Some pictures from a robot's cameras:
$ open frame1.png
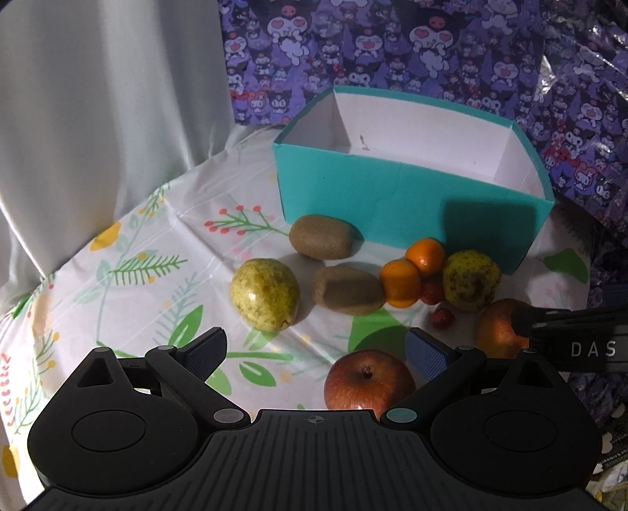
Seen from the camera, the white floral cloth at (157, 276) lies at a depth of 317 mm.
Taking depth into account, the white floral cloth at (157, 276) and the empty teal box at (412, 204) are 296 mm apart.
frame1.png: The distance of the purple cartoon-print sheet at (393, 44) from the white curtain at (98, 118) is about 421 mm.
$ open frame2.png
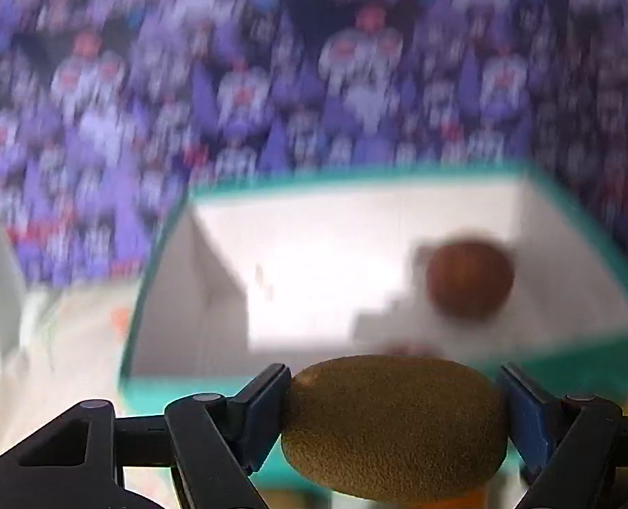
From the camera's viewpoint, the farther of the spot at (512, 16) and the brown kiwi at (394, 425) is the spot at (512, 16).
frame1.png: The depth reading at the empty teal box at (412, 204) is 271 mm.
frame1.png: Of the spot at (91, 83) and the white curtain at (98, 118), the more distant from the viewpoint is the white curtain at (98, 118).
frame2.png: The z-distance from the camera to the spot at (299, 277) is 452 mm.
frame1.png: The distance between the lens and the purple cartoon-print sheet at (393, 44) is 318 mm.
